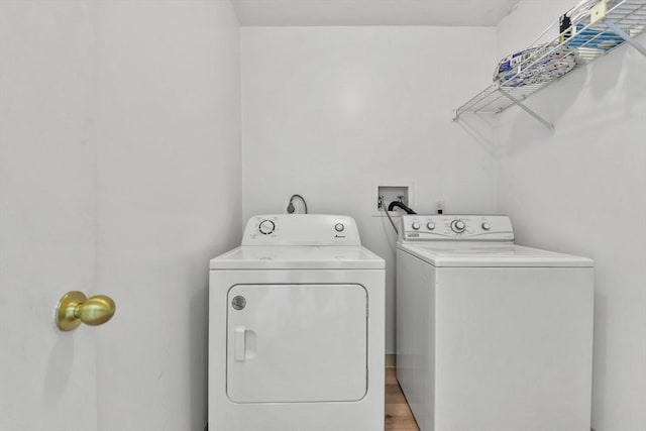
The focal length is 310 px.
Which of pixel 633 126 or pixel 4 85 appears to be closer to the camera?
pixel 4 85

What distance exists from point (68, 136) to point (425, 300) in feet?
3.94

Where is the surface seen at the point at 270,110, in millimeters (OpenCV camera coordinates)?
(-344, -682, 1983)

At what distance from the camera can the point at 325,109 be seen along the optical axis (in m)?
1.98

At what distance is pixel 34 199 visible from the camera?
1.27 ft

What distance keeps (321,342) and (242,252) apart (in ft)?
1.78

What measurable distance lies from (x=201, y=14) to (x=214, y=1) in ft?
0.80

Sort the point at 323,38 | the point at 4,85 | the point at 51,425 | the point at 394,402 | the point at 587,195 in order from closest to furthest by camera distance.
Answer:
1. the point at 4,85
2. the point at 51,425
3. the point at 587,195
4. the point at 394,402
5. the point at 323,38

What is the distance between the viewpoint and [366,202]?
199 cm

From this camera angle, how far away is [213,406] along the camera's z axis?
3.65 feet

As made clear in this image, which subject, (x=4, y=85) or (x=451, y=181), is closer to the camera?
(x=4, y=85)

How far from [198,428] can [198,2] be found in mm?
1758

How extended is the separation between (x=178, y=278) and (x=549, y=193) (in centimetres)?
170

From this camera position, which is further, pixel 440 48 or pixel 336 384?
pixel 440 48

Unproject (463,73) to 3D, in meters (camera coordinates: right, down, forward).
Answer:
(0.91, -0.92, 1.98)

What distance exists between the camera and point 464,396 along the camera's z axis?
1117 mm

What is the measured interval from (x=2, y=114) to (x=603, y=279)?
5.62 ft

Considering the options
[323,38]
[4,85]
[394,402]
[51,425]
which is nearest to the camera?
[4,85]

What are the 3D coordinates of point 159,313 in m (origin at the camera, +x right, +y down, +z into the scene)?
(-0.51, 0.31, 0.95)

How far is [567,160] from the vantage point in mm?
1370

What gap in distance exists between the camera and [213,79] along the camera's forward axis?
57.6 inches

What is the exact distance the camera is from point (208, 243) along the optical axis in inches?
54.4

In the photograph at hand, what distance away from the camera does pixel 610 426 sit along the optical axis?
1.14 metres
